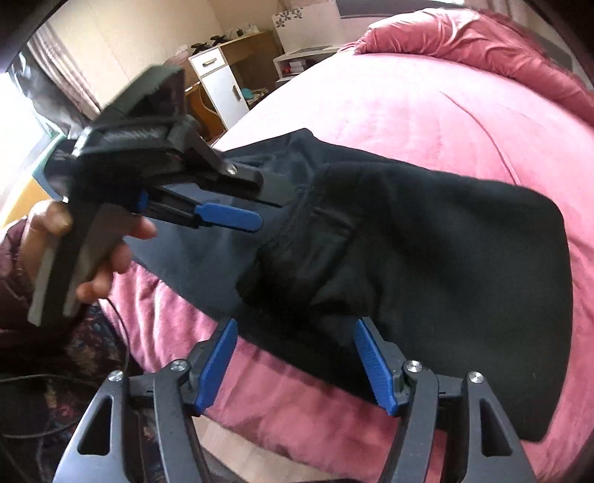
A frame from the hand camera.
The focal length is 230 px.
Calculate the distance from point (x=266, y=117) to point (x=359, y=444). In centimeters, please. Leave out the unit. 56.0
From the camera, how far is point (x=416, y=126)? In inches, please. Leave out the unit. 10.0
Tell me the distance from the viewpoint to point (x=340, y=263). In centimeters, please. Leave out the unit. 16.0
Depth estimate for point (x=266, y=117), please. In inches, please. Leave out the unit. 17.0
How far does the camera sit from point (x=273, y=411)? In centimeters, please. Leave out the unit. 15.4
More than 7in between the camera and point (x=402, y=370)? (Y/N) N
